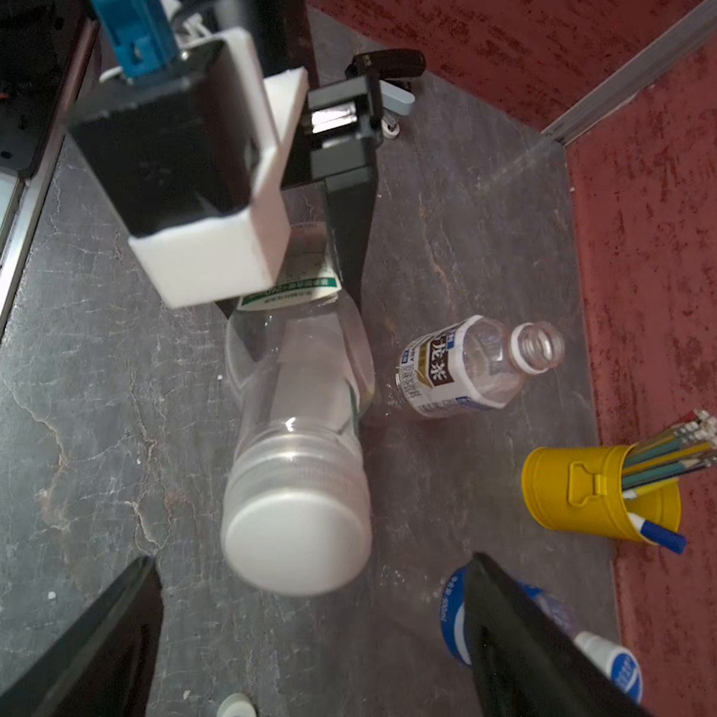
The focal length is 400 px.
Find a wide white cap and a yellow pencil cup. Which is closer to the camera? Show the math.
Wide white cap: pixel (296, 501), depth: about 9.7 cm
Yellow pencil cup: pixel (571, 479), depth: about 43.2 cm
Compare the depths: 9.7 < 43.2
Closer: wide white cap
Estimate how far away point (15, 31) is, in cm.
30.9
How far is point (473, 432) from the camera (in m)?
0.48
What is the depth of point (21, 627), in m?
0.28
